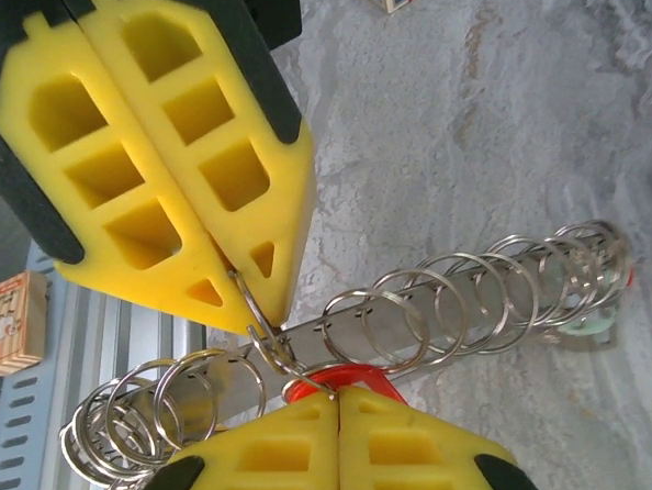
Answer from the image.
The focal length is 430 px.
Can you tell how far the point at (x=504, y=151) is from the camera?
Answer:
It's about 9.3 in away.
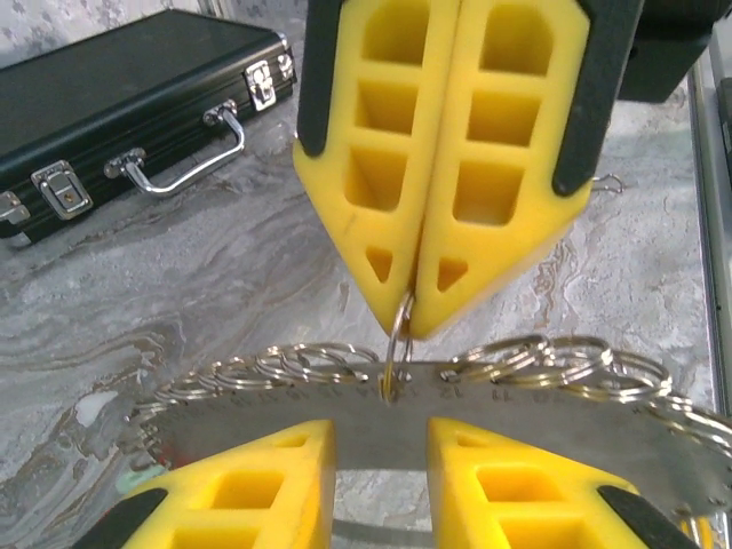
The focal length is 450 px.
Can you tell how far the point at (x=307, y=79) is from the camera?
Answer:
It's about 3.1 in away.
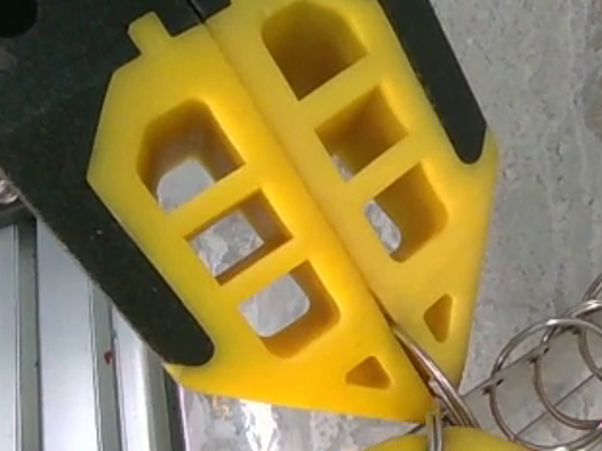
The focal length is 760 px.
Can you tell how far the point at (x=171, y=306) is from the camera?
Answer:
It's about 3.6 in away.
